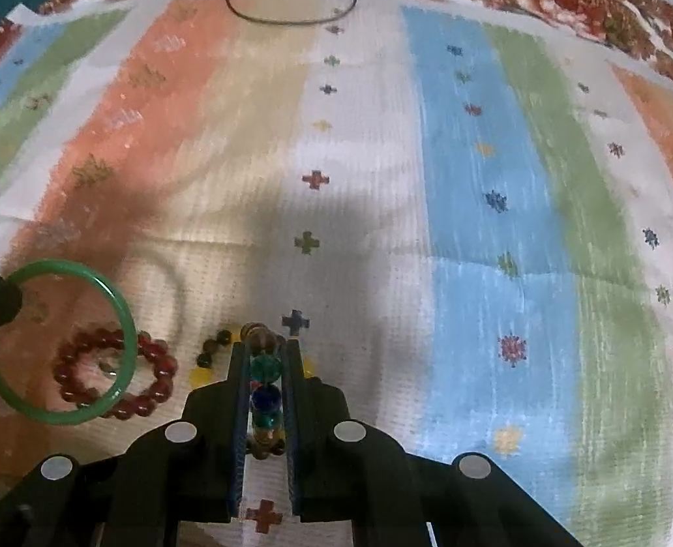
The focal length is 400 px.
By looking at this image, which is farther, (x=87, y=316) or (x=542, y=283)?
(x=542, y=283)

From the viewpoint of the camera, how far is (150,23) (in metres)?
0.401

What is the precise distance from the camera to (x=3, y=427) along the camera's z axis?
17.5cm

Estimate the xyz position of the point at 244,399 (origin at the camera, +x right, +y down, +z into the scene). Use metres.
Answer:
(-0.022, 0.031, 0.092)

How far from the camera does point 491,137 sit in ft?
1.075

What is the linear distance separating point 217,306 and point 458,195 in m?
0.190

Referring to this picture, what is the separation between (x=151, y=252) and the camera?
25.3 centimetres

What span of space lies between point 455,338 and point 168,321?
17.7 cm

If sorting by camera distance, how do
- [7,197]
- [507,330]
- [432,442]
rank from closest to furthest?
[432,442] → [507,330] → [7,197]

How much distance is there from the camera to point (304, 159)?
0.981ft

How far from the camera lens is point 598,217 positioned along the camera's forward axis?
0.971 feet

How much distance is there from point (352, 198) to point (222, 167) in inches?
4.04

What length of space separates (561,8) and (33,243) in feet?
2.666

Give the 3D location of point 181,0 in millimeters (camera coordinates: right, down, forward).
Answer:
(-200, -383, 433)

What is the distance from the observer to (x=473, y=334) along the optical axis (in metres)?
0.238

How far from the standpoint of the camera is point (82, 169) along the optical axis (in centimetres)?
28.3
